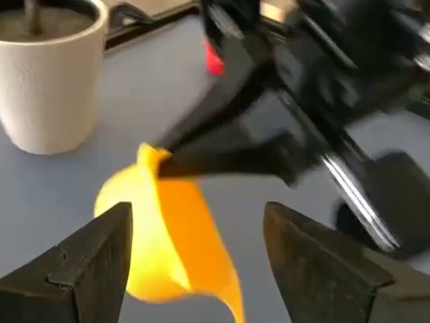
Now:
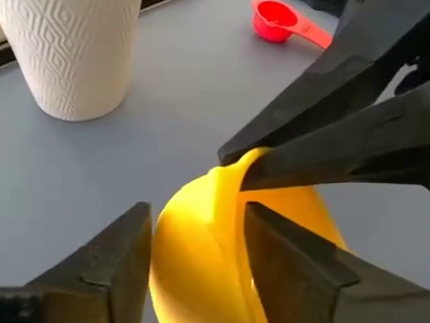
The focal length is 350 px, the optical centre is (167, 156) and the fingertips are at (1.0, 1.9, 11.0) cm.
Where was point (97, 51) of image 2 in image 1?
[63, 94]
